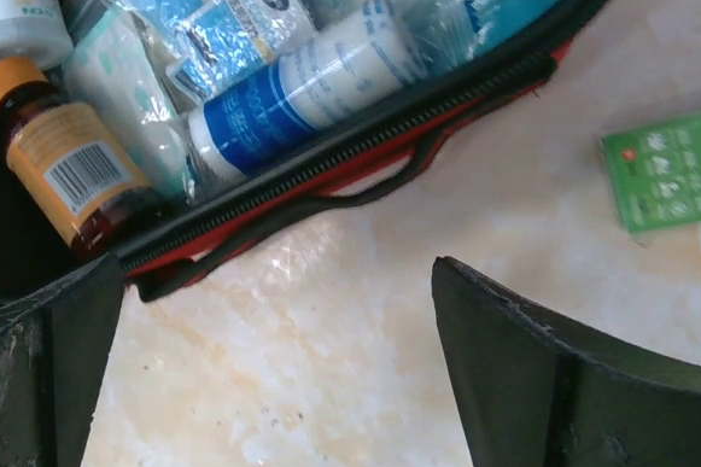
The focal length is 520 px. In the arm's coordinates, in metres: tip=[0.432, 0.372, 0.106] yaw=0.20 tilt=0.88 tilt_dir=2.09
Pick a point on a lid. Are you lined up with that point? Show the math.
Lid: at (13, 71)
Going straight down, the gripper lands at: (345, 234)
Offset right in the picture ≈ -0.141 m
Offset up in the picture ≈ 0.070 m
Picture right, in the arm's axes = (cos(yaw), sin(yaw)) = (cos(0.20), sin(0.20)) = (0.980, 0.199)
Picture up, in the arm's axes = (-sin(yaw), cos(yaw)) = (-0.199, 0.980)
Move = offset right × picture right + offset up × picture up = -0.141 × (0.980, 0.199) + 0.070 × (-0.199, 0.980) = (-0.152, 0.041) m
New position = tip + move = (0.432, 0.372) + (-0.152, 0.041) = (0.280, 0.413) m
Distance to move = √((-0.152)² + 0.041²) = 0.157 m
Lined up (within 0.02 m)? 0.157 ≥ 0.02, so no
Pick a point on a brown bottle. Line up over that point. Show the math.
Brown bottle: at (77, 173)
Going straight down, the gripper lands at: (345, 234)
Offset right in the picture ≈ -0.099 m
Offset up in the picture ≈ 0.026 m
Picture right, in the arm's axes = (cos(yaw), sin(yaw)) = (cos(0.20), sin(0.20)) = (0.980, 0.199)
Picture up, in the arm's axes = (-sin(yaw), cos(yaw)) = (-0.199, 0.980)
Move = offset right × picture right + offset up × picture up = -0.099 × (0.980, 0.199) + 0.026 × (-0.199, 0.980) = (-0.102, 0.006) m
New position = tip + move = (0.432, 0.372) + (-0.102, 0.006) = (0.330, 0.378) m
Distance to move = √((-0.102)² + 0.006²) = 0.102 m
Lined up before the move (within 0.02 m)? 0.102 ≥ 0.02, so no
